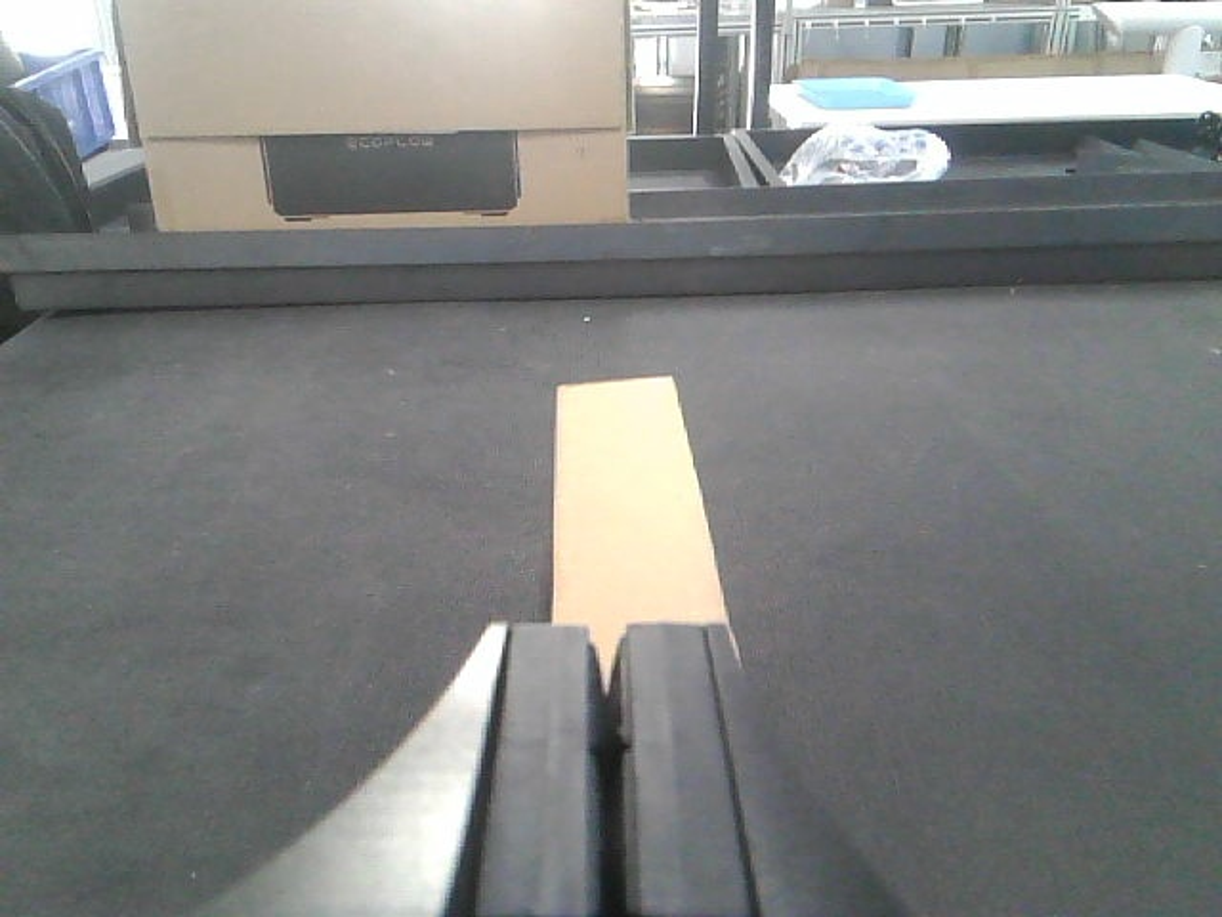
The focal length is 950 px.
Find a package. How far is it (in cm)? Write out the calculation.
Position in the image: (627, 507)
Edges: (552, 541), (703, 510)
Apparent size = √((703 - 552)² + (541 - 510)²) = 154 px
Real size ≈ 5.4 cm
Depth = focal length × real size / apparent size = 950 × 5.4 / 154 = 33.3 cm
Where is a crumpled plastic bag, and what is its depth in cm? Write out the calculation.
Position in the image: (869, 153)
Edges: (790, 155), (947, 150)
Apparent size = √((947 - 790)² + (155 - 150)²) = 157 px
Real size ≈ 25.5 cm
Depth = focal length × real size / apparent size = 950 × 25.5 / 157 = 154.3 cm
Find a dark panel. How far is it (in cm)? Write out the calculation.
Position in the image: (382, 144)
Edges: (265, 178), (517, 172)
Apparent size = √((517 - 265)² + (178 - 172)²) = 252 px
Real size ≈ 24.2 cm
Depth = focal length × real size / apparent size = 950 × 24.2 / 252 = 91.2 cm
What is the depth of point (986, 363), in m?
0.79
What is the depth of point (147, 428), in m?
0.73
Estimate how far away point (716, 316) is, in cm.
90.4
